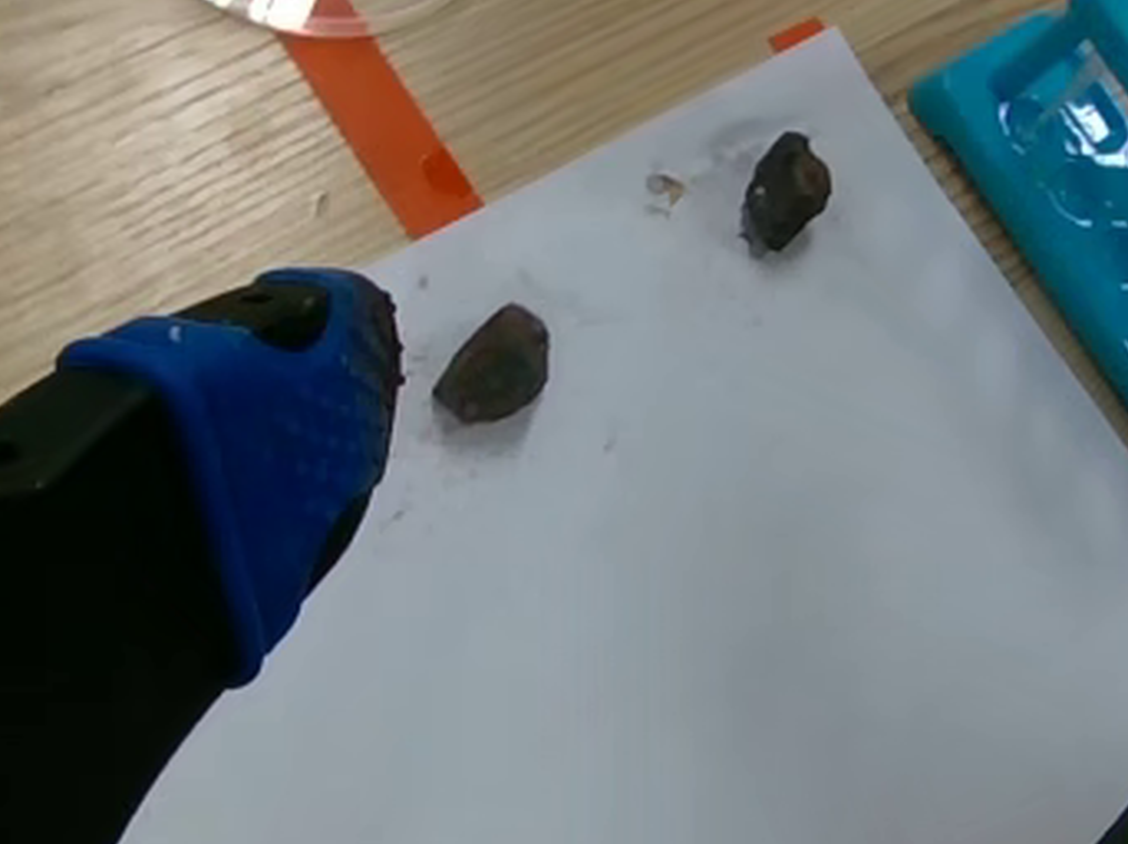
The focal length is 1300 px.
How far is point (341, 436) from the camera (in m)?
0.10
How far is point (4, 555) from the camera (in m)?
0.07
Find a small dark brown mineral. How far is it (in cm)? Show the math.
Position in the image: (496, 374)
Endpoints: (453, 417), (542, 328)
Size in the image = √((542 - 453)² + (417 - 328)²) = 126 px
True size ≈ 2.7 cm
Depth = focal length · true size / size in the image = 1300 · 2.7 / 126 = 27.9 cm
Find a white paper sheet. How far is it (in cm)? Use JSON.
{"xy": [707, 697], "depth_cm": 29.0}
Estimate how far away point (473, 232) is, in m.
0.30
